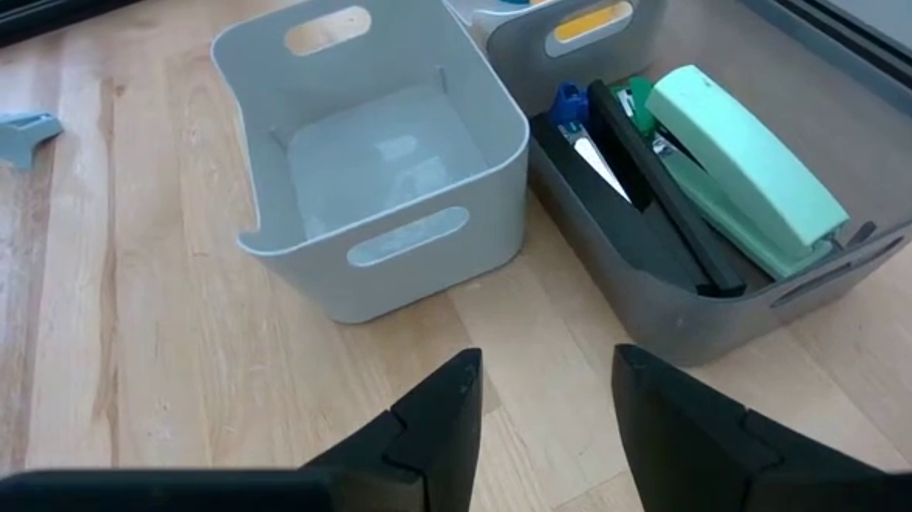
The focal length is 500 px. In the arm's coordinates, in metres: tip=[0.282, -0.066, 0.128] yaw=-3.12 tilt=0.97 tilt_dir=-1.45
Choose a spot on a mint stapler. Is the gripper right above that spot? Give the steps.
Mint stapler: pixel (744, 169)
Going straight down, the gripper lands at: (569, 496)
Offset right in the picture ≈ 0.096 m
Offset up in the picture ≈ 0.133 m
Picture right, in the arm's axes = (cos(yaw), sin(yaw)) = (cos(-3.12), sin(-3.12)) = (-1.000, -0.022)
Picture up, in the arm's axes = (-sin(yaw), cos(yaw)) = (0.022, -1.000)
Move = offset right * picture right + offset up * picture up = 0.096 * (-1.000, -0.022) + 0.133 * (0.022, -1.000) = (-0.093, -0.135) m
Target = tip + move = (0.282, -0.066) + (-0.093, -0.135) = (0.189, -0.201) m
Distance to move = sqrt((-0.093)^2 + (-0.135)^2) = 0.164 m
Lined up (within 0.02 m)? 0.164 >= 0.02, so no
